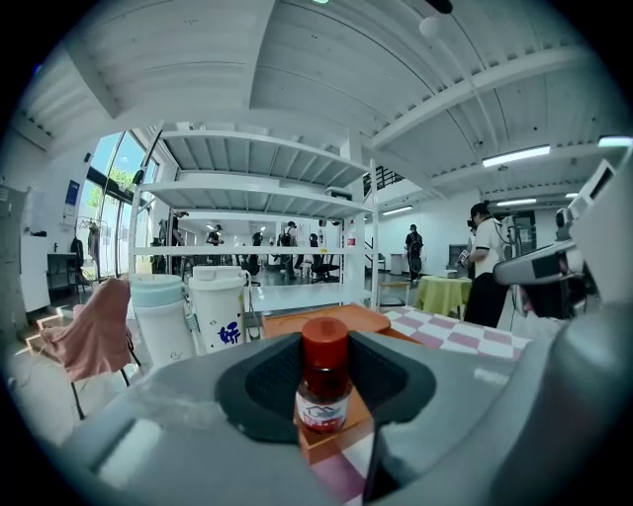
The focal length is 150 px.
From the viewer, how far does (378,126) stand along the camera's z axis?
65.42 inches

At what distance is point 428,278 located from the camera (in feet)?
4.933

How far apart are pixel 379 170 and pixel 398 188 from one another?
3.083 ft

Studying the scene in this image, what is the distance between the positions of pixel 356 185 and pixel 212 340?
2.016 m

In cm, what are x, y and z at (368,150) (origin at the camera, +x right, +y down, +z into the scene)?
(74.9, -165.7, 197.9)

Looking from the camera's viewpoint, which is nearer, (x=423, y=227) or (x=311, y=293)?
(x=311, y=293)

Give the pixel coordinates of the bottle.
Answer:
(325, 345)

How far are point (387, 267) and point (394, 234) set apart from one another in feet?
3.837

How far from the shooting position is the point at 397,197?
362.5 centimetres

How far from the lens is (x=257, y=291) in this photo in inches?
53.30

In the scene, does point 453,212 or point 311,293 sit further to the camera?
point 453,212

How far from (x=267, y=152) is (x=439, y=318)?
152.6 centimetres

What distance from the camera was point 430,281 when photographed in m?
1.378

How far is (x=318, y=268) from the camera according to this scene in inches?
118.82

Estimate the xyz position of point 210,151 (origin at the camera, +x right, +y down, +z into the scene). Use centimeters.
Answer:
(-92.1, -88.4, 92.8)

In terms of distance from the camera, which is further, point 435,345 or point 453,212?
point 453,212

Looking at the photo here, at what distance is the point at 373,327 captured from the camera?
26.9cm

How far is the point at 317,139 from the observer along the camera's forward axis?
5.796 ft
